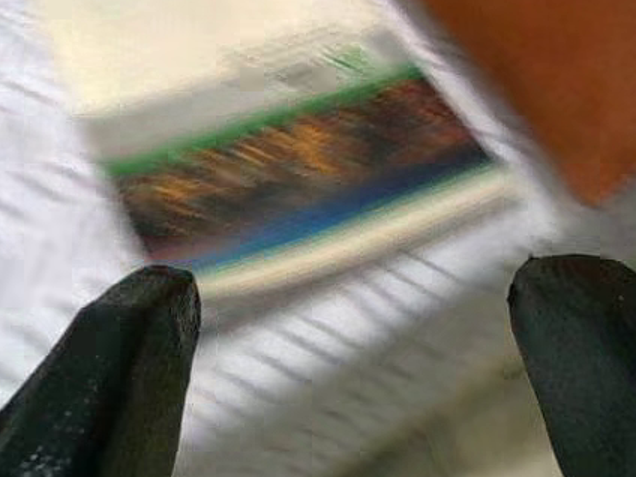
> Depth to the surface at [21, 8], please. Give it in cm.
37.1 centimetres.
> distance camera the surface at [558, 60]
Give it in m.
0.309 metres.
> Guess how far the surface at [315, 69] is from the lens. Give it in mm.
358 millimetres.
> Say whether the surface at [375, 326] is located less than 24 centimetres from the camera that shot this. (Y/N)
N.
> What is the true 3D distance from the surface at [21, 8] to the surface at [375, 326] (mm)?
291 millimetres.
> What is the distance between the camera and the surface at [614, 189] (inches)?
12.5 inches.
